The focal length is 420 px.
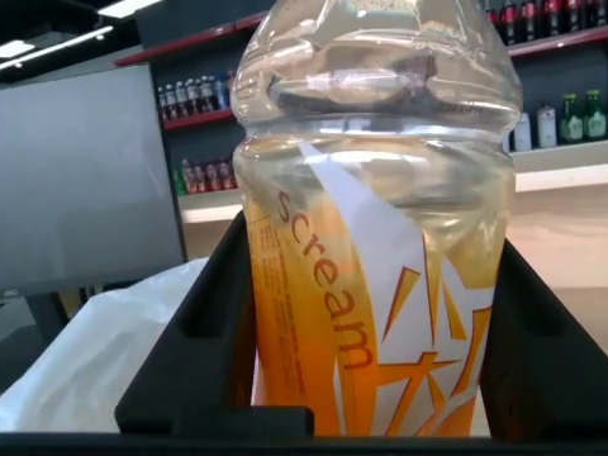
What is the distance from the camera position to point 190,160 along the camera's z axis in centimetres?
220.9

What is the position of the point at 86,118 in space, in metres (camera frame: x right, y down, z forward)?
(-0.296, -0.150, 0.578)

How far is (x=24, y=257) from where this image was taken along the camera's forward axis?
611mm

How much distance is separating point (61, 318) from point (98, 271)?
0.14 metres

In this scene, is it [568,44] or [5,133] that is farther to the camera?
[568,44]

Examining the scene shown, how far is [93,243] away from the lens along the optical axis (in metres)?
0.59

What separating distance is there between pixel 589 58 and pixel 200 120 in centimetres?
170.7

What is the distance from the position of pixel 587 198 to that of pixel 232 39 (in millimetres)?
1830

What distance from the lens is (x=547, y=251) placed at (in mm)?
515

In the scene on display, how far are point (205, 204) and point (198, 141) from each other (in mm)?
1681

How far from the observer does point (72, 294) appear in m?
0.72

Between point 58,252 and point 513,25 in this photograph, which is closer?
point 58,252

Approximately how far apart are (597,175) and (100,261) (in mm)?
624

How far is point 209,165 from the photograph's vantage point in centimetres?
198.7

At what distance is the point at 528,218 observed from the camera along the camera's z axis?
51.1cm

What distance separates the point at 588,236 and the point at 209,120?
6.049 ft

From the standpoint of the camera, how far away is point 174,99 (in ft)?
6.58

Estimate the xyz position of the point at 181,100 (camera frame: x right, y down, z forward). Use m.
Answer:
(-0.591, -0.619, 2.032)

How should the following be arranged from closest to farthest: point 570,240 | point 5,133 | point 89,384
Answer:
1. point 89,384
2. point 570,240
3. point 5,133

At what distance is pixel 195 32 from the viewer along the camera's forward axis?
6.740 feet

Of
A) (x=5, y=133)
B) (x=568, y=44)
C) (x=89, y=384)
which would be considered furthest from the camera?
(x=568, y=44)

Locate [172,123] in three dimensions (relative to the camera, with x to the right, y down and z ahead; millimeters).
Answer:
(-635, -510, 2041)

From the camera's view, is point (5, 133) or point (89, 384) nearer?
point (89, 384)
